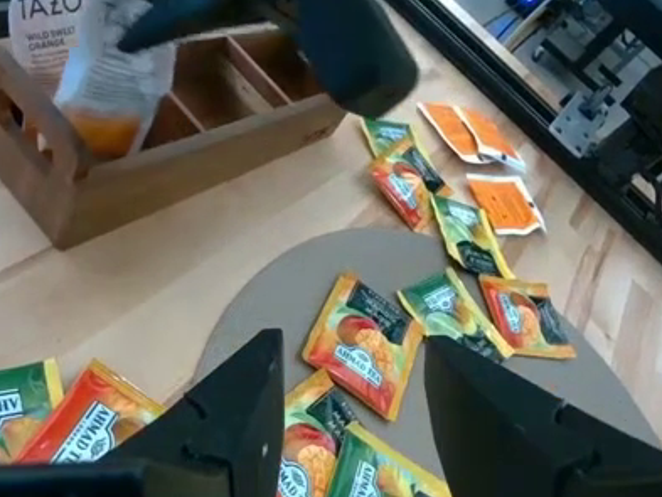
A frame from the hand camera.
- Suppose the image is mirrored so that its left and right trade places. Is the wooden caddy then on the left or right side?
(A) right
(B) left
- A
- Which image half, right or left, should the arm drop a lid in so it shares a side with the wooden caddy?
(A) right
(B) left
- B
